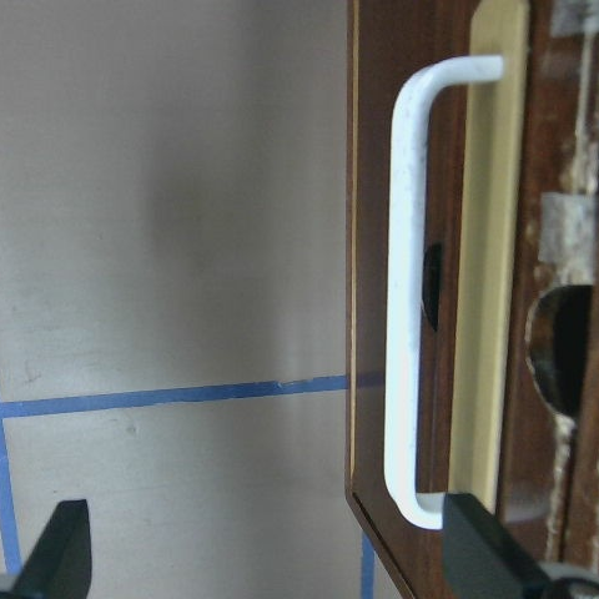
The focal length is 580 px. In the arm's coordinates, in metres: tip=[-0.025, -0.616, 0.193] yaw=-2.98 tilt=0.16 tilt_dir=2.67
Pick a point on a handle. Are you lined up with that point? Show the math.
Handle: pixel (422, 508)
Where the gripper would land: (197, 330)
Offset right in the image ≈ 0.070 m
Offset up in the image ≈ -0.032 m
Image right, in the arm's axes = (cos(yaw), sin(yaw)) = (cos(-2.98), sin(-2.98)) = (-0.987, -0.161)
Image up, in the arm's axes = (-sin(yaw), cos(yaw)) = (0.161, -0.987)
Move = offset right × image right + offset up × image up = 0.070 × (-0.987, -0.161) + (-0.032) × (0.161, -0.987) = (-0.074, 0.020) m
New position = tip + move = (-0.025, -0.616) + (-0.074, 0.020) = (-0.099, -0.596) m
Length of the move = √((-0.074)² + 0.020²) = 0.077 m
Lined up (within 0.02 m)? 0.077 ≥ 0.02, so no
